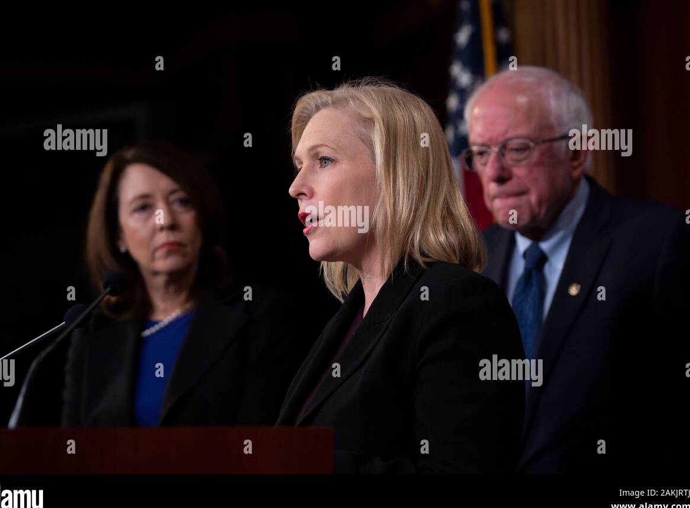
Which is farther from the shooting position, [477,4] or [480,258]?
[477,4]

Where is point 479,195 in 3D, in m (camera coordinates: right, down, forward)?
(0.57, -0.25, 3.73)

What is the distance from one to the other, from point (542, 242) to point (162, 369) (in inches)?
49.0

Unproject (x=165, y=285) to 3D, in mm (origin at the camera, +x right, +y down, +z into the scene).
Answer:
(-591, 103, 2883)

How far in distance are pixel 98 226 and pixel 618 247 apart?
1701 millimetres

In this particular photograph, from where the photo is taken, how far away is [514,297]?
2.63 m

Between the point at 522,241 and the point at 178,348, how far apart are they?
113 cm

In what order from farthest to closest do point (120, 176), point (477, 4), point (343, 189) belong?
1. point (477, 4)
2. point (120, 176)
3. point (343, 189)

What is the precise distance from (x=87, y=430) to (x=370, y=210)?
736 millimetres

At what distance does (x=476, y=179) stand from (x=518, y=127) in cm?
96

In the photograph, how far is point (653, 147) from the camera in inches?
147

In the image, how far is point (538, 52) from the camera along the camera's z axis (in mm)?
3989

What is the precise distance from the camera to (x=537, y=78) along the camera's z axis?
2.84 metres

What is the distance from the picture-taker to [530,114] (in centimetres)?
277

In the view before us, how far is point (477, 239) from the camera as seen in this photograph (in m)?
1.81

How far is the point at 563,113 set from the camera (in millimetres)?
2795

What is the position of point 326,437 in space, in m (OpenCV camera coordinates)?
(-0.03, 0.28, 1.36)

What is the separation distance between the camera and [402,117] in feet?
6.08

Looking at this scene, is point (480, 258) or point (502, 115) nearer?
point (480, 258)

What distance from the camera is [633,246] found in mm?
2472

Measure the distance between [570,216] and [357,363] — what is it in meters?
1.27

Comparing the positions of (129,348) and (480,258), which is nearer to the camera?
(480,258)

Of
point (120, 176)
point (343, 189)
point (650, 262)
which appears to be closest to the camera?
point (343, 189)
